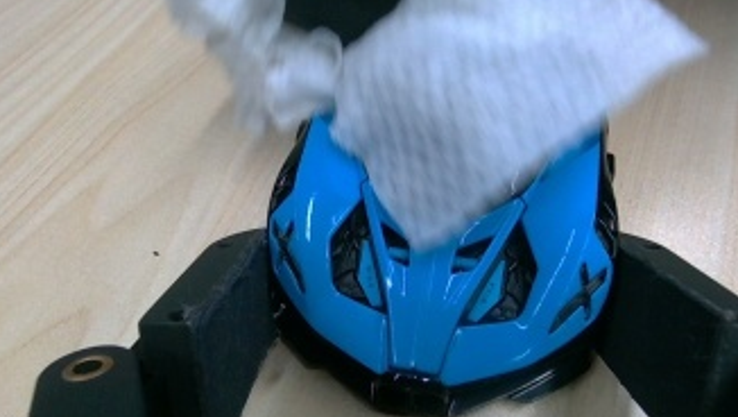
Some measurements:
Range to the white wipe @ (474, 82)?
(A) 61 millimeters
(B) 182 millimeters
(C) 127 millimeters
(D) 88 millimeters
(D) 88 millimeters
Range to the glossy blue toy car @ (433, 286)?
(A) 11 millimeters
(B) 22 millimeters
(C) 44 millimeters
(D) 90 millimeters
(D) 90 millimeters
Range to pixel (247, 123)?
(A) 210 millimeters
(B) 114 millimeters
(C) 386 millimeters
(B) 114 millimeters
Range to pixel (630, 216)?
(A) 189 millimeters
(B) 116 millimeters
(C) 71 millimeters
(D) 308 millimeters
(B) 116 millimeters
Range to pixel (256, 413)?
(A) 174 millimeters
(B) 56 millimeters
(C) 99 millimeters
(C) 99 millimeters
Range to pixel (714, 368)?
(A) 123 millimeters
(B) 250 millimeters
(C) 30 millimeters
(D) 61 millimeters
(D) 61 millimeters
